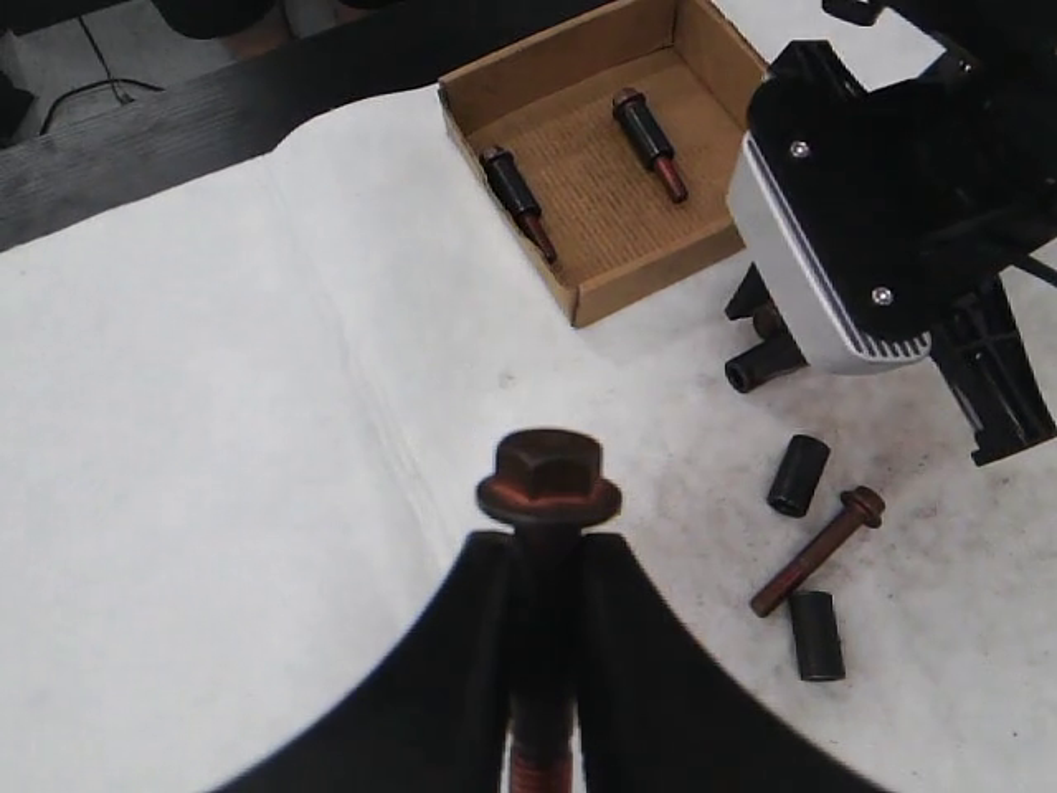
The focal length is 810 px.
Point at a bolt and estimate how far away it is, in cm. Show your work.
Location: (864, 508)
Edges: (756, 593), (877, 496)
Apparent size = sqrt((877 - 756)**2 + (593 - 496)**2) = 155 px
Actual size ~ 6.8 cm
Depth = focal length * actual size / apparent size = 810 * 6.8 / 155 = 35.5 cm
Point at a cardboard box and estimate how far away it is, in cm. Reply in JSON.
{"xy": [537, 98], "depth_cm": 48.1}
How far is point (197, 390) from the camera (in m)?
0.404
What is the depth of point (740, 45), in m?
0.449
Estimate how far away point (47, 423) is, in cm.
39.7
